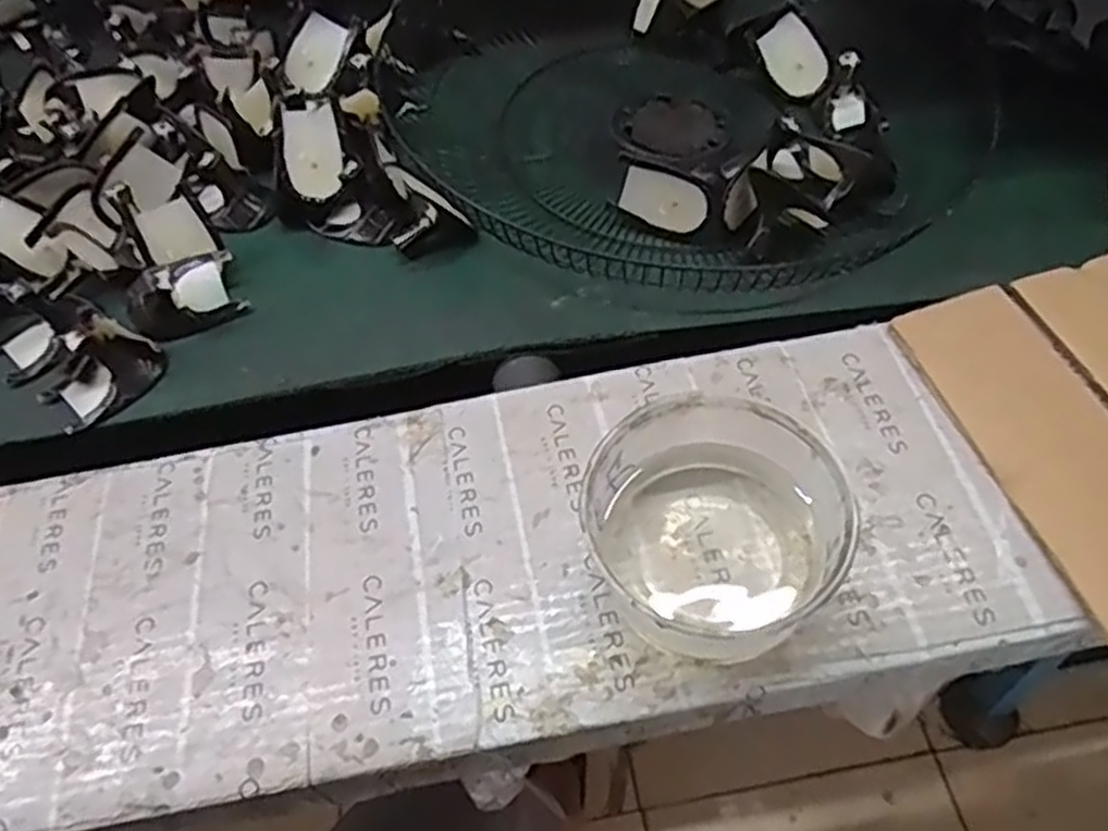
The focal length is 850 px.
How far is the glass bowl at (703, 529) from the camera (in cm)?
40.2
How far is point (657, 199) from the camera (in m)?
0.582
